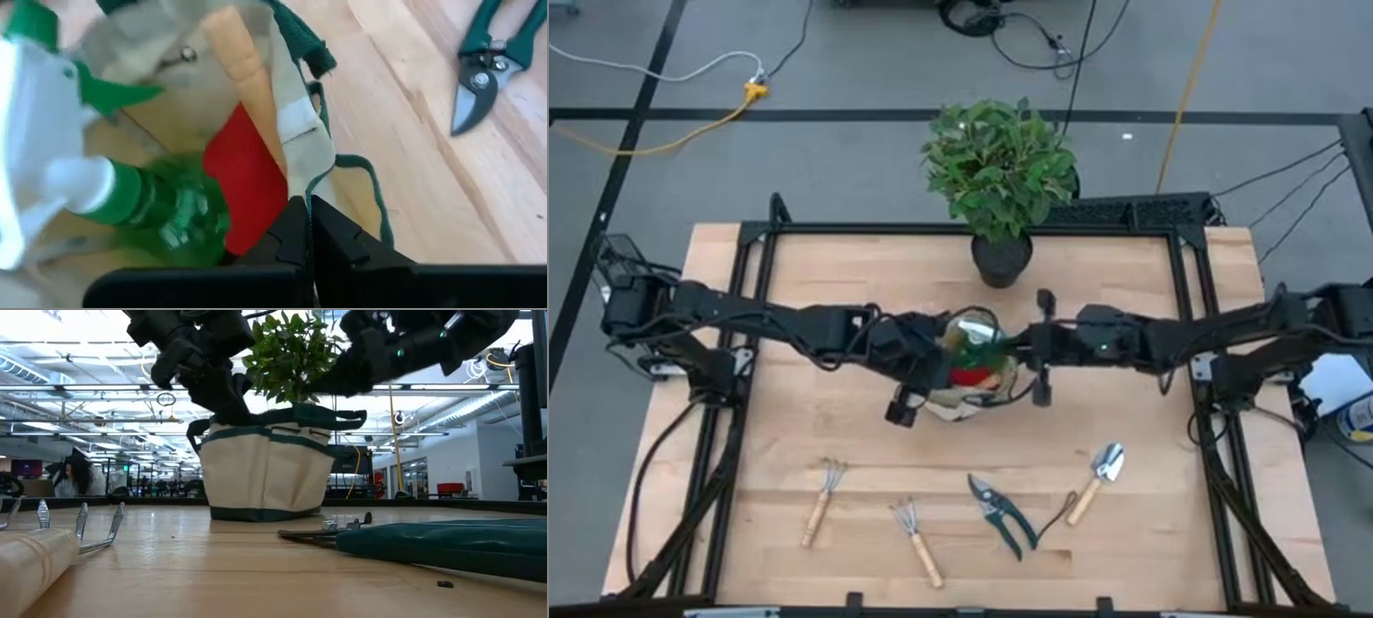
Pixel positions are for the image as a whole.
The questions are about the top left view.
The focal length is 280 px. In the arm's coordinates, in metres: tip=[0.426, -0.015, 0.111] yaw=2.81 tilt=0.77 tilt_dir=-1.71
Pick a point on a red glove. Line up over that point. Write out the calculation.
Red glove: pixel (243, 179)
Going straight down, the gripper lands at: (301, 205)
Error right in the image ≈ -0.031 m
Error up in the image ≈ 0.019 m
Image right, in the arm's axes = (cos(yaw), sin(yaw)) = (cos(2.81), sin(2.81)) = (-0.946, 0.326)
Image up, in the arm's axes = (-sin(yaw), cos(yaw)) = (-0.326, -0.946)
Move = error right × image right + error up × image up = -0.031 × (-0.946, 0.326) + 0.019 × (-0.326, -0.946) = (0.023, -0.028) m
New position = tip + move = (0.426, -0.015) + (0.023, -0.028) = (0.449, -0.043) m
Length of the move = √(0.023² + (-0.028)²) = 0.036 m
Lined up before the move (within 0.02 m)? 0.036 ≥ 0.02, so no
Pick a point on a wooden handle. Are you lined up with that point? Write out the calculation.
Wooden handle: pixel (243, 59)
Going straight down, the gripper lands at: (301, 205)
Error right in the image ≈ -0.019 m
Error up in the image ≈ 0.055 m
Image right, in the arm's axes = (cos(yaw), sin(yaw)) = (cos(2.81), sin(2.81)) = (-0.946, 0.326)
Image up, in the arm's axes = (-sin(yaw), cos(yaw)) = (-0.326, -0.946)
Move = error right × image right + error up × image up = -0.019 × (-0.946, 0.326) + 0.055 × (-0.326, -0.946) = (0.000, -0.058) m
New position = tip + move = (0.426, -0.015) + (0.000, -0.058) = (0.426, -0.073) m
Length of the move = √(0.000² + (-0.058)²) = 0.058 m
Lined up (within 0.02 m)? 0.058 ≥ 0.02, so no
